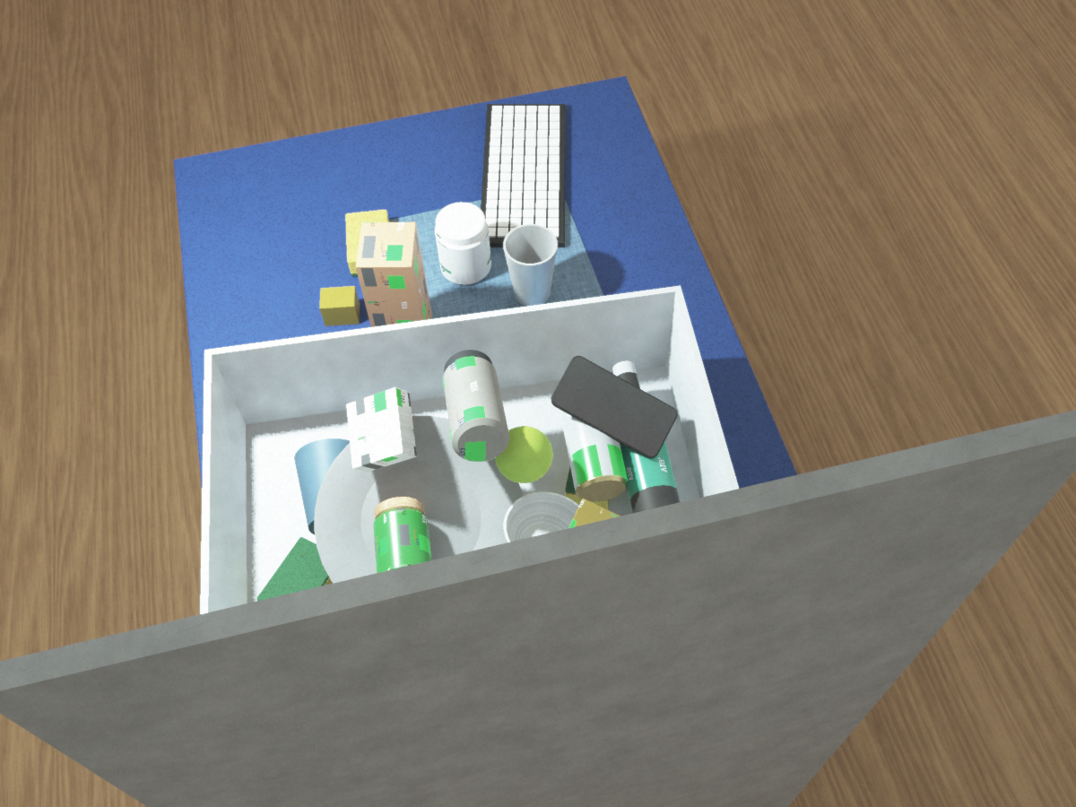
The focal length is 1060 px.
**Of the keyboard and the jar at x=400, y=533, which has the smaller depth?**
the jar

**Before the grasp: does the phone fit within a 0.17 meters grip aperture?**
yes

